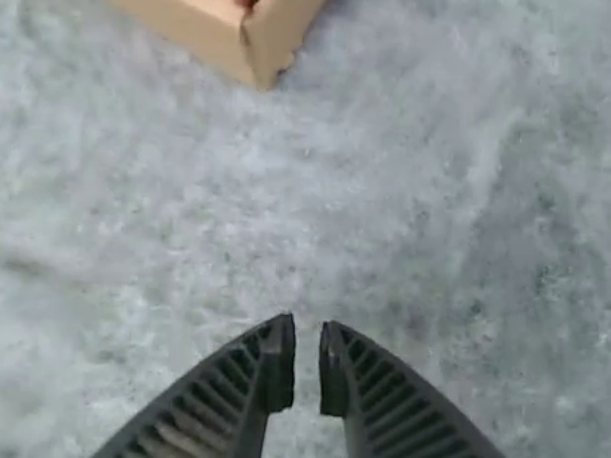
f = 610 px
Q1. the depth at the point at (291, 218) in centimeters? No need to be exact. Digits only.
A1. 18

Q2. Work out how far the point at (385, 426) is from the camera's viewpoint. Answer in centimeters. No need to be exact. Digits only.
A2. 10

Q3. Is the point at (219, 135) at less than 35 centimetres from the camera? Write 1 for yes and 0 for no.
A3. 1

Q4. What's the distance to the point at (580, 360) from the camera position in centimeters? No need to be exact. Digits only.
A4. 16

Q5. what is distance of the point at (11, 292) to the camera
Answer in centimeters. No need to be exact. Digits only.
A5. 18

